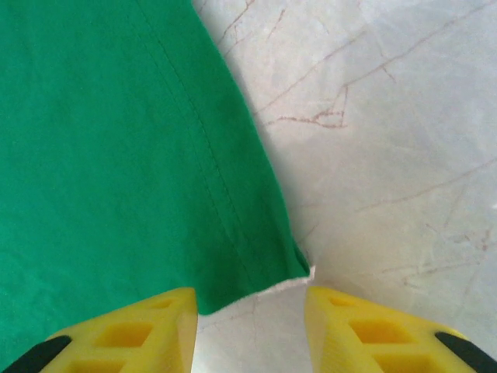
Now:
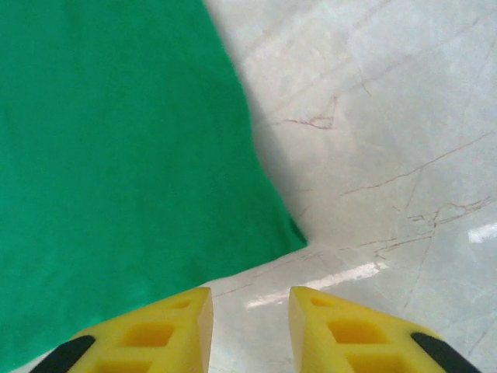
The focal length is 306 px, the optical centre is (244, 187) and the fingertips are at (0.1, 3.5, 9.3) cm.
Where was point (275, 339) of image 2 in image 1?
[283, 370]
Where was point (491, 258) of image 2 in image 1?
out of view
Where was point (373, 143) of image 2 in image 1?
[399, 144]
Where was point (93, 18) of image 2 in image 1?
out of view
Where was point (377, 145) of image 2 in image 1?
[404, 147]
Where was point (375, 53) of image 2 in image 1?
[400, 19]
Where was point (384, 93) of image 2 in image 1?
[414, 76]
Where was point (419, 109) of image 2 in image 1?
[464, 96]
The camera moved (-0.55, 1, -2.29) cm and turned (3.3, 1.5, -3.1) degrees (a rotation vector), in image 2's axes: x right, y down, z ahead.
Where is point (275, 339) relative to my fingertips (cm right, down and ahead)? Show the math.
Same point in image 1: (283, 370)
Lens distortion: small
Without the rotation = (283, 370) rotated by (-3.3, -1.5, 3.1) degrees = (265, 396)
Disparity in y = 396 - 339 = 57 px
Pixels from centre = 396 - 187 = 209 px
Depth = (focal length * move down - pixels from centre * move ahead) / disparity = (306 * 1 - 209 * (-2.29)) / 57 = (306 - (-478.61)) / 57 = 784.61 / 57 = 13.8 cm
Right of the camera = (x - centre x) * depth / focal length = (275 - 244) * 13.8 / 306 = 1.4 cm
Down from the camera = (y - centre y) * depth / focal length = (339 - 187) * 13.8 / 306 = 6.9 cm
Offset = (right, down, depth) - fingertips = (1.4, 6.9, 13.8) - (0.1, 3.5, 9.3) = (1.3, 3.4, 4.5) cm
Between the fingers? no
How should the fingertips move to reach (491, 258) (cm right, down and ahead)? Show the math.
Same point in image 1: out of view, so can't triangulate
Estimated depth ≈ 9.2 cm
Right of the camera = (x - centre x) * depth / focal length = (491 - 244) * 9.2 / 306 = 7.4 cm
Down from the camera = (y - centre y) * depth / focal length = (258 - 187) * 9.2 / 306 = 2.1 cm
Offset = (right, down, depth) - fingertips = (7.4, 2.1, 9.2) - (0.1, 3.5, 9.3) = (7.3, -1.4, -0.1) cm
Between the fingers? no
